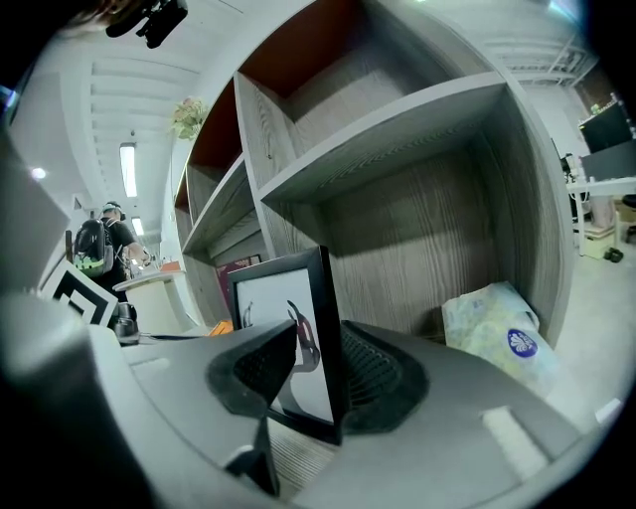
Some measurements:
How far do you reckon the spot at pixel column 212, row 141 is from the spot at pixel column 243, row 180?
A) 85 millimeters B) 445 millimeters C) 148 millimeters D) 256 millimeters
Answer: D)
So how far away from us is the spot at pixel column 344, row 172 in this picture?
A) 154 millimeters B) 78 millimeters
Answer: A)
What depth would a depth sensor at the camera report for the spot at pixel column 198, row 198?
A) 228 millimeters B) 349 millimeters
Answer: B)
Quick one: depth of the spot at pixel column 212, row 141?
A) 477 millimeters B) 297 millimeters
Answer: B)
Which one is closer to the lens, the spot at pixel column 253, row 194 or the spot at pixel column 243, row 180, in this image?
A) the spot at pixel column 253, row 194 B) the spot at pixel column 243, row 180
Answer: A)
